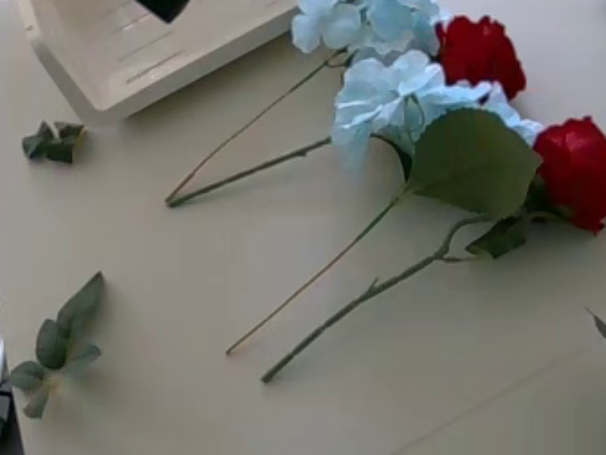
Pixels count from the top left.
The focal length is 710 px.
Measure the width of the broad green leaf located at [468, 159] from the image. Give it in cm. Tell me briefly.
The estimated width of the broad green leaf located at [468, 159] is 8.8 centimeters.

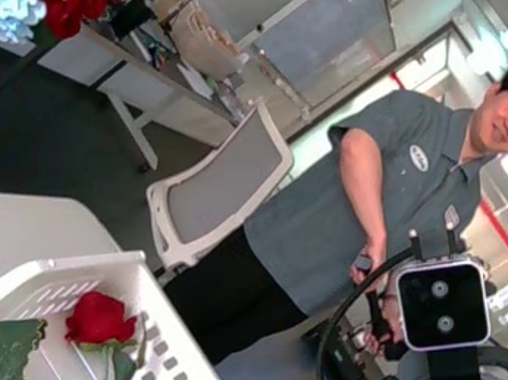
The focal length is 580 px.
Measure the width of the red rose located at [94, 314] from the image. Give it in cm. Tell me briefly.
The estimated width of the red rose located at [94, 314] is 8.3 centimeters.

